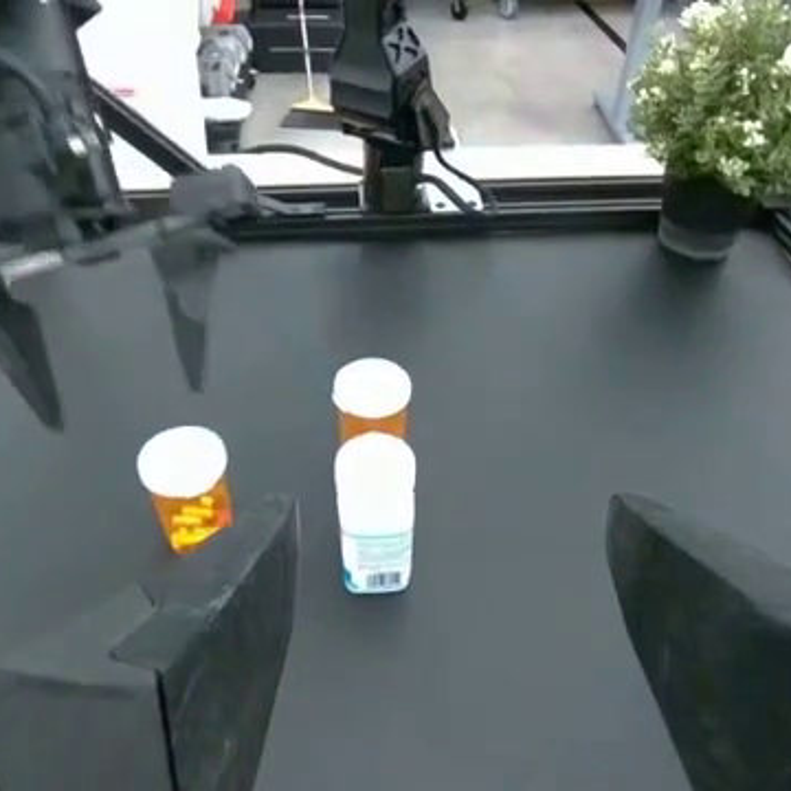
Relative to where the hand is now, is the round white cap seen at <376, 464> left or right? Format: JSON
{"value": "left"}

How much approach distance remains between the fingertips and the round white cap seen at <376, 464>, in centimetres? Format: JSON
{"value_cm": 22.2}

